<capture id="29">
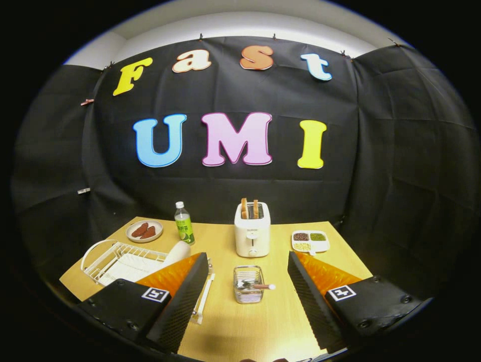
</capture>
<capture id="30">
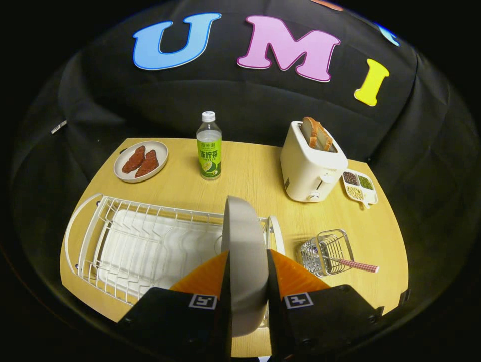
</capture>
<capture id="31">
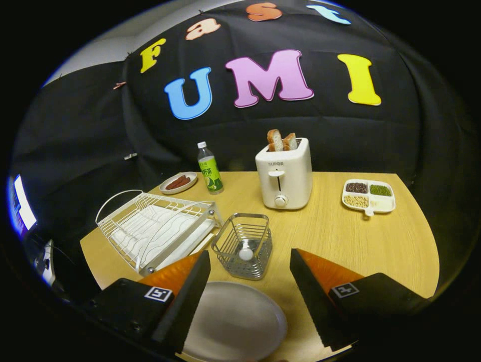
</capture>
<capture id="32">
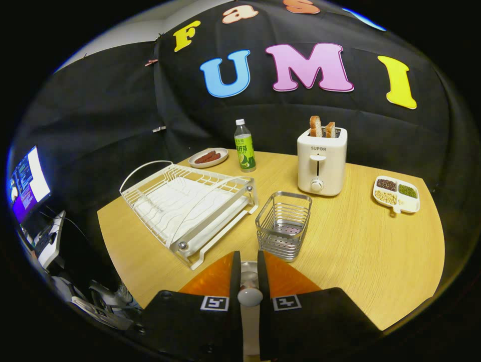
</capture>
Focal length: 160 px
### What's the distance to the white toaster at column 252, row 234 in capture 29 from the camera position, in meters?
0.486 m.

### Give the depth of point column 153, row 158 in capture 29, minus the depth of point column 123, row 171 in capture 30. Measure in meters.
0.340 m.

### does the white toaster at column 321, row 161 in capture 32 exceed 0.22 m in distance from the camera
Yes.

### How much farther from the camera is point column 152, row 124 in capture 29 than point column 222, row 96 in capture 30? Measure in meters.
0.246 m.

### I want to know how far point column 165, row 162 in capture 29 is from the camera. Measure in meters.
0.773 m.

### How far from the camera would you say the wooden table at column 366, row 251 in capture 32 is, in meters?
0.203 m.

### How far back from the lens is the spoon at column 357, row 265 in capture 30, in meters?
0.185 m.

